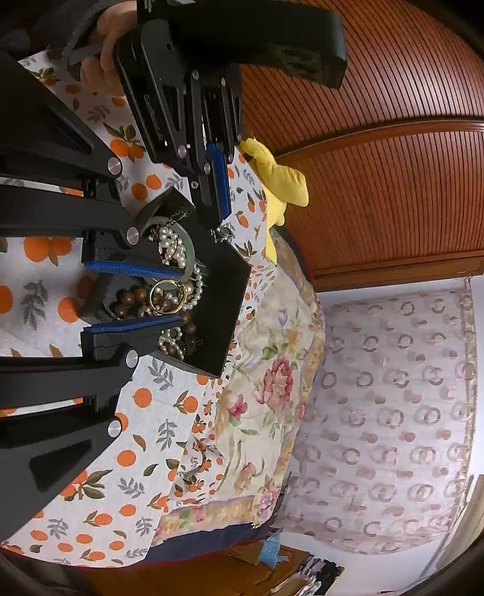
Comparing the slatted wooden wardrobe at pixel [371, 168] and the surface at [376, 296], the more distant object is the surface at [376, 296].
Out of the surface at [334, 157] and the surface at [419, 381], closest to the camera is the surface at [334, 157].
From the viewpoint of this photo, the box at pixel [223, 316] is 237 mm away.
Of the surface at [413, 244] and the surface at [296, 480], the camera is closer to the surface at [413, 244].
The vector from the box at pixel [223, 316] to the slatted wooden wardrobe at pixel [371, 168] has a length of 837 mm.
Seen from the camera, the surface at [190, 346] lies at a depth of 229 mm.
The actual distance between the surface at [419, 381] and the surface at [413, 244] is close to 1178 mm.
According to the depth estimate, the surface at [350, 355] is 1767 mm from the camera.
